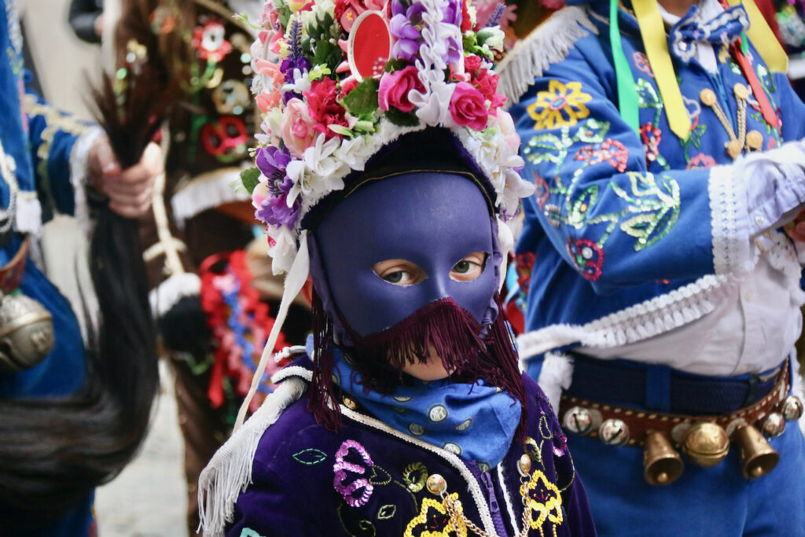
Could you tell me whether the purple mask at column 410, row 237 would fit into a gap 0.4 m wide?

Yes

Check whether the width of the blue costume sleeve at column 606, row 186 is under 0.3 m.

Yes

